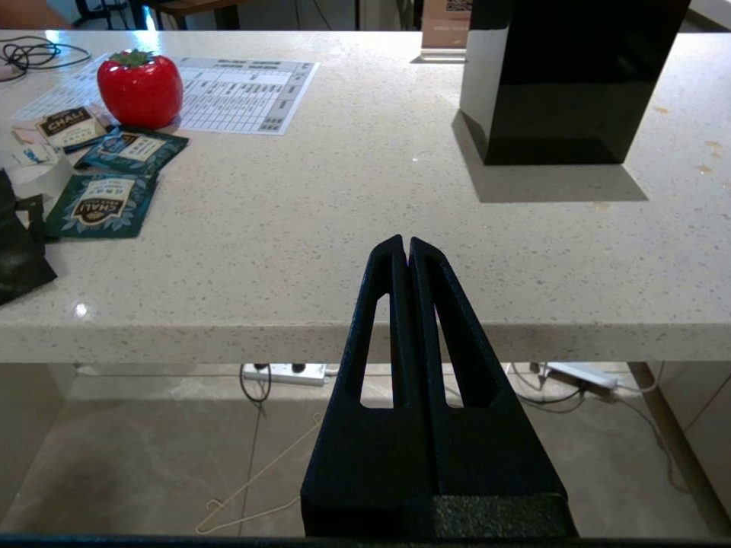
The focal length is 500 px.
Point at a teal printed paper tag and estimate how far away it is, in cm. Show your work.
Location: (100, 208)
Endpoints: (55, 205), (148, 205)
Apparent span = 148 - 55 = 93 px
Physical span ≈ 7.6 cm
Depth = focal length · physical span / apparent span = 500 · 7.6 / 93 = 40.9 cm
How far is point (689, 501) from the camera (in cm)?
108.5
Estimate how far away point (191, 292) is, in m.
0.33
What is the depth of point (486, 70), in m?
0.43
